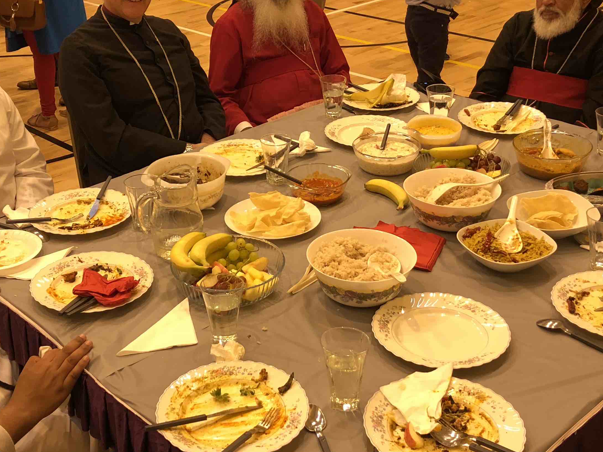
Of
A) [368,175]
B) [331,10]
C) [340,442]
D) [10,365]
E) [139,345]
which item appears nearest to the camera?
[340,442]

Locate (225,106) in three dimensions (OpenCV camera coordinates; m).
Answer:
(-0.37, -0.59, 3.70)

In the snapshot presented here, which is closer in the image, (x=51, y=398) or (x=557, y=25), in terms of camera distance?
(x=51, y=398)

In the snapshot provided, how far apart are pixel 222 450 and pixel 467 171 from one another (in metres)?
1.32

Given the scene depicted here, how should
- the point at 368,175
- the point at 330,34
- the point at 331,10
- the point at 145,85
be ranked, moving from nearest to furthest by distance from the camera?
the point at 368,175 < the point at 145,85 < the point at 330,34 < the point at 331,10

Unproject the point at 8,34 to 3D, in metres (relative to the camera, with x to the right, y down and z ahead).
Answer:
(-2.13, -1.39, 5.37)

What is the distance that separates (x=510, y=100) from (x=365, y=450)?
104 inches

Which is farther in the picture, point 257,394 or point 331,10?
point 331,10

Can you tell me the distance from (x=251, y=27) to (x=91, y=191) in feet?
4.83

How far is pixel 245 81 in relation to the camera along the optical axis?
384 centimetres

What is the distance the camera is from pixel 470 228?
7.24 ft

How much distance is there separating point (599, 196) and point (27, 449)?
1.82 m

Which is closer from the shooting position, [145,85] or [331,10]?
[145,85]

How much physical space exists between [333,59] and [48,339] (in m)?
2.51

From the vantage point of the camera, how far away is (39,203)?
8.18 ft

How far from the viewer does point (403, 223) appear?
2.33 metres

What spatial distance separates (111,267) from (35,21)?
3429mm

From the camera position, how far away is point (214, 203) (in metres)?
2.43

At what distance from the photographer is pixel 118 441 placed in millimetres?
1741

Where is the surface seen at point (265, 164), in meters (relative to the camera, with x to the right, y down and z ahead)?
(-0.13, -0.21, 2.64)

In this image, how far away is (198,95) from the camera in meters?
3.58

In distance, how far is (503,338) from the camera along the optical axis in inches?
70.5

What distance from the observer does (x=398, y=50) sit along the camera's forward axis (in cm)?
680
